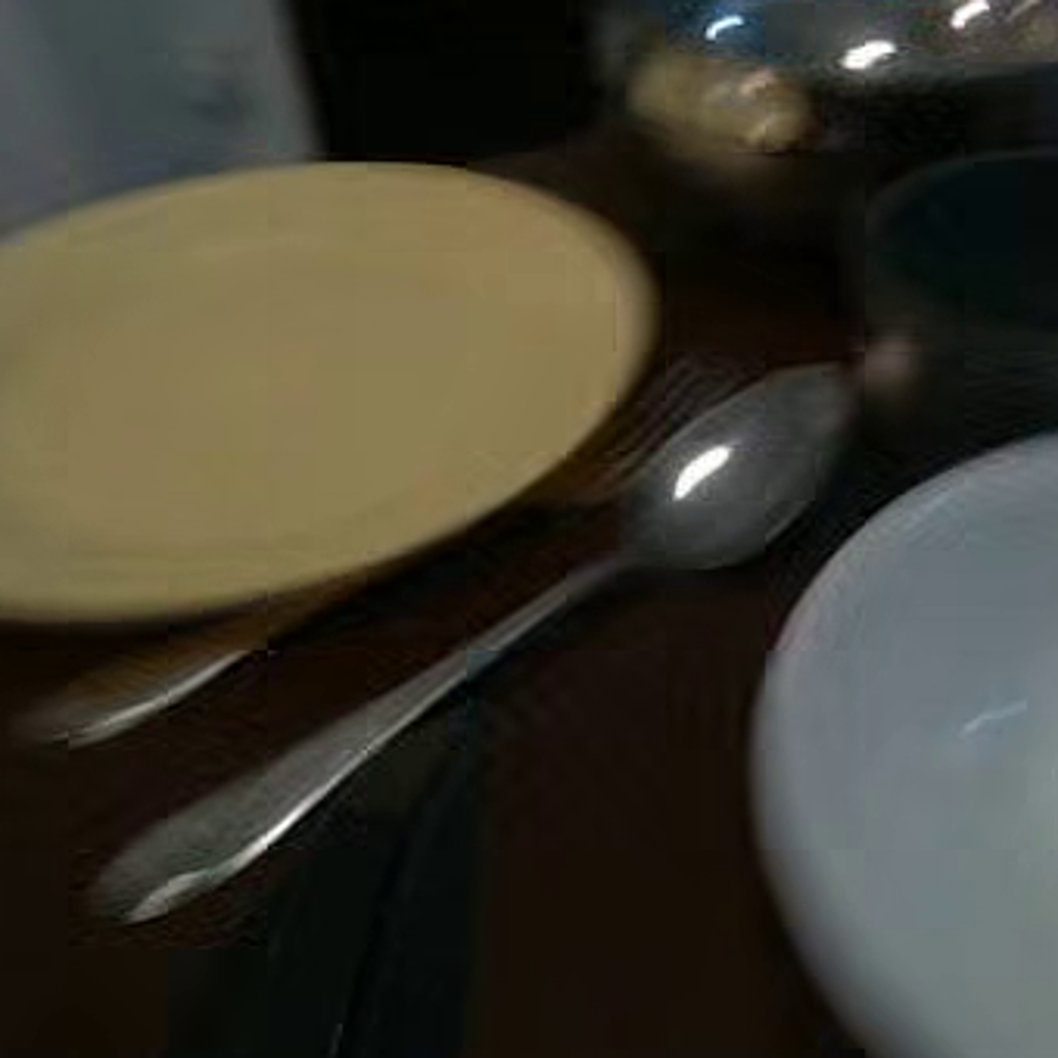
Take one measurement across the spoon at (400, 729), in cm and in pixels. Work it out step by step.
Real size ≈ 20.8 cm
Edge pixels: (147, 919), (850, 393)
Apparent size = √((850 - 147)² + (919 - 393)²) = 878 px
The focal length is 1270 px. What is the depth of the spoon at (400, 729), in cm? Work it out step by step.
Distance from the camera = focal length × real size / apparent size = 1270 × 20.8 / 878 = 30.1 cm
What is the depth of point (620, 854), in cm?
24.8
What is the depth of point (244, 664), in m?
0.283
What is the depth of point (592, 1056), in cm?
22.0
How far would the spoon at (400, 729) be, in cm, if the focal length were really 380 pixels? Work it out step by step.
Distance from the camera = focal length × real size / apparent size = 380 × 20.8 / 878 = 9.0 cm
